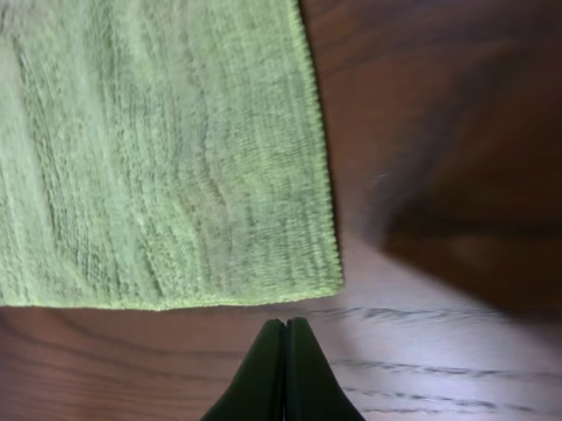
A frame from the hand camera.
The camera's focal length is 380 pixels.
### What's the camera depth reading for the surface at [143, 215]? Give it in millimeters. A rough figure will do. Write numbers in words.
One hundred seventy-seven millimetres.

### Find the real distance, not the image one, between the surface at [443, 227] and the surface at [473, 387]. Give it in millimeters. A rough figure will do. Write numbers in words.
Forty-eight millimetres.

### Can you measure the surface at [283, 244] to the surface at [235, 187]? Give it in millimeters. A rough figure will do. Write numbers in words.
Twenty-nine millimetres.

